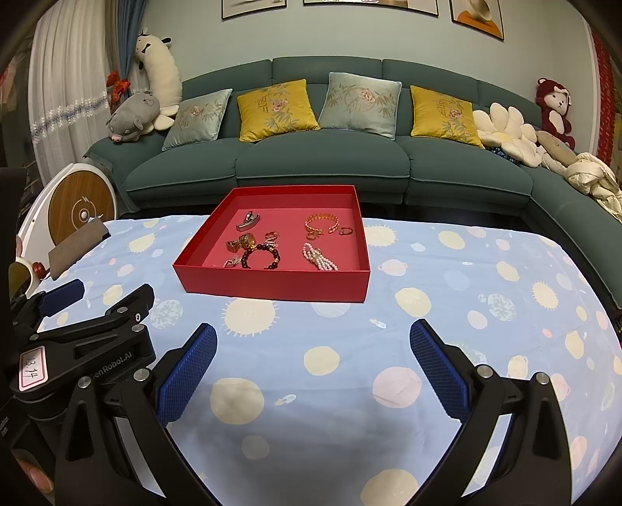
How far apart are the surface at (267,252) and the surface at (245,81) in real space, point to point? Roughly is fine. 57 inches
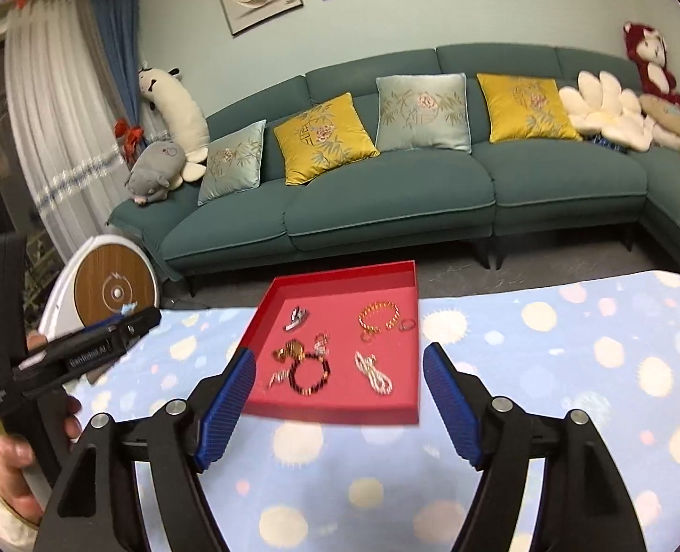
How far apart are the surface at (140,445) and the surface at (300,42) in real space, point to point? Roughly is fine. 71 inches
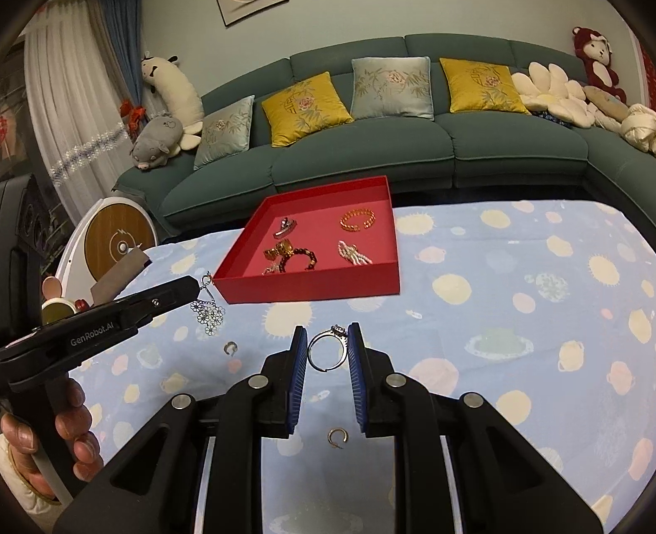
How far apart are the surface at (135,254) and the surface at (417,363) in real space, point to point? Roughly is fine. 29 inches
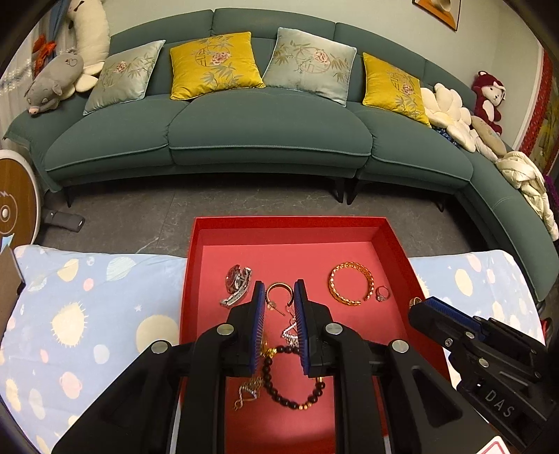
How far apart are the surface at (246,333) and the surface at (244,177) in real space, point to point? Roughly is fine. 39 inches
